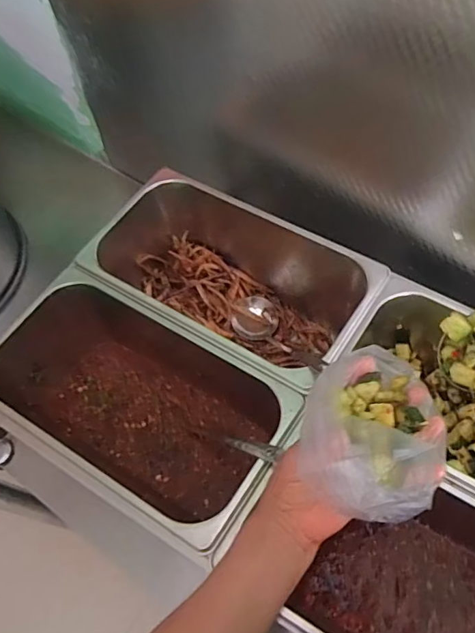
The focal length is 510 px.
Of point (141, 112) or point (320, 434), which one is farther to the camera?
point (141, 112)

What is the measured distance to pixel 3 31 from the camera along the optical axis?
79.9 cm

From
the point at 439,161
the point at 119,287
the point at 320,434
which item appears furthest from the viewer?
the point at 439,161

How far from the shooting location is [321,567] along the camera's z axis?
49.3cm

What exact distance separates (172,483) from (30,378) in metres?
0.203

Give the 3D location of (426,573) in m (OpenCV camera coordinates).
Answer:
(0.188, 0.256, 0.475)

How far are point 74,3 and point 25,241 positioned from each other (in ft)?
1.129

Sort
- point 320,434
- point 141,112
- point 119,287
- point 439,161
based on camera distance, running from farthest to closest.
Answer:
point 141,112 → point 439,161 → point 119,287 → point 320,434

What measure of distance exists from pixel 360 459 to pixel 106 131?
685mm

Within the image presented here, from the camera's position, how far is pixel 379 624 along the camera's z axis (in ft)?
1.493

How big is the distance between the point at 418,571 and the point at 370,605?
5.9 cm

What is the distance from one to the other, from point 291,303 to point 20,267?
16.77 inches

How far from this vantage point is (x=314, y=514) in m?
0.397

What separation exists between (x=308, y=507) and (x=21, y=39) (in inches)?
29.53

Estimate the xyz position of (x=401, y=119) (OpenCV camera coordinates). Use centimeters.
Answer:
(20.8, -24.6, 65.5)

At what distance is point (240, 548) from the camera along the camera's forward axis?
1.220 feet

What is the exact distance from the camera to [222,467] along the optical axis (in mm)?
577

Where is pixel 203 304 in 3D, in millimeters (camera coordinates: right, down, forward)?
(-44, -14, 705)

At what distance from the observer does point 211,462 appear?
0.582 metres

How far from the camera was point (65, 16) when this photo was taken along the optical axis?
26.93 inches

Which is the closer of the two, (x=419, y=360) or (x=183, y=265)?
(x=419, y=360)

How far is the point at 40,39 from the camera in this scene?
757 millimetres

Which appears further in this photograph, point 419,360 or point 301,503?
point 419,360
